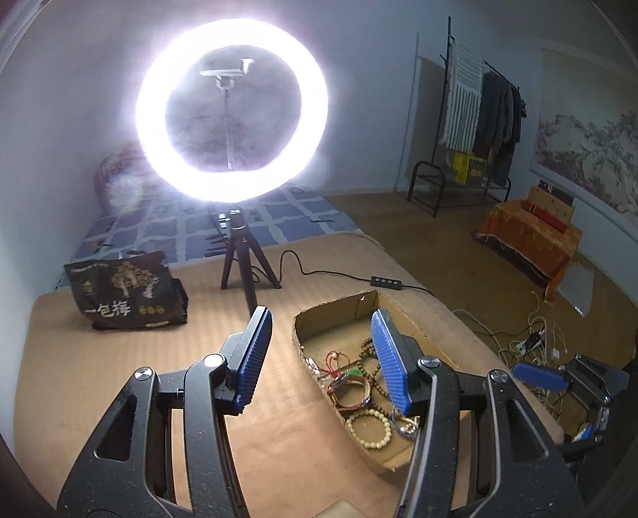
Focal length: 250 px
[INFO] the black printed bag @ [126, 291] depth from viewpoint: 32 cm
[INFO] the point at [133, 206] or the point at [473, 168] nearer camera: the point at [133, 206]
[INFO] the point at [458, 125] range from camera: 154 cm
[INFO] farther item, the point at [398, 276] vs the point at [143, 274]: the point at [398, 276]
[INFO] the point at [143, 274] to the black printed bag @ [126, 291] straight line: 5 cm
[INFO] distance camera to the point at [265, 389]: 31 cm
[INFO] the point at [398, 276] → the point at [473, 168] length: 187 cm
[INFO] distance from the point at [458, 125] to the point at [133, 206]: 219 cm
